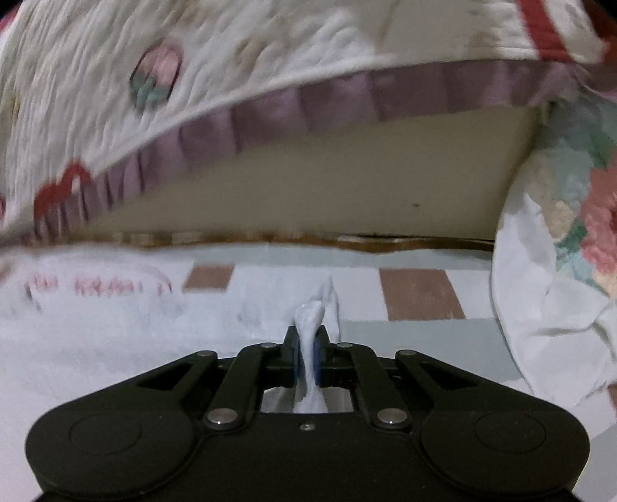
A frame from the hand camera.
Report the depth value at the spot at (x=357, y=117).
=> 20.6 cm
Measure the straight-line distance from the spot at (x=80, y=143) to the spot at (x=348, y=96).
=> 30.8 cm
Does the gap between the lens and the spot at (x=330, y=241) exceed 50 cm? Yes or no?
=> no
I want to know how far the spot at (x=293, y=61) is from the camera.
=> 19.0 cm
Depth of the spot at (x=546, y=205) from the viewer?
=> 21.4 cm
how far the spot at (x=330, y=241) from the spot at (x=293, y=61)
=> 18.1 cm
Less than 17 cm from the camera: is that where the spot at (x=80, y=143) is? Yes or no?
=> no
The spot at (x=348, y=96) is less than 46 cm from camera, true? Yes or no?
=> yes
